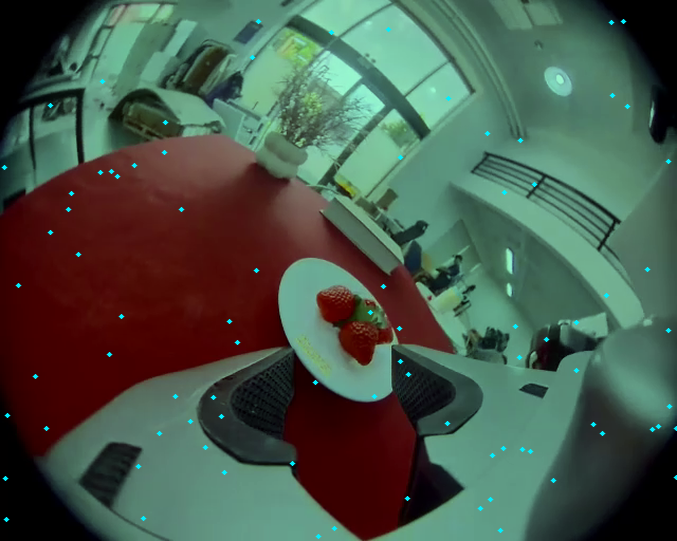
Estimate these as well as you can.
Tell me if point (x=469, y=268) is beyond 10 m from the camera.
no

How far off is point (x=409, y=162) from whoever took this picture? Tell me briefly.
The camera sees point (x=409, y=162) at a depth of 2.79 m.

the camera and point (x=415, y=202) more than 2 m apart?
yes

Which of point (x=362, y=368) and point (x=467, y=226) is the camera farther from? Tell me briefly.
Given point (x=362, y=368) and point (x=467, y=226), the farther one from the lens is point (x=467, y=226).

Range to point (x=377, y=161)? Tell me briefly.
In camera coordinates, point (x=377, y=161) has a depth of 2.95 m.

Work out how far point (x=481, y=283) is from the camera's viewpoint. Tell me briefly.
In this image, the depth of point (x=481, y=283) is roughly 3.92 m.

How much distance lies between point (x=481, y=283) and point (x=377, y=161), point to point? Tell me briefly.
Measured in 3D, the distance from point (x=481, y=283) to point (x=377, y=161) is 4.49 m.

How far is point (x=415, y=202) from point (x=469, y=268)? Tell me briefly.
Point (x=415, y=202) and point (x=469, y=268) sit about 3.03 m from each other.

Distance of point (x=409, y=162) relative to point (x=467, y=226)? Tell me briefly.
Measured point to point, point (x=467, y=226) and point (x=409, y=162) are 2.62 m apart.

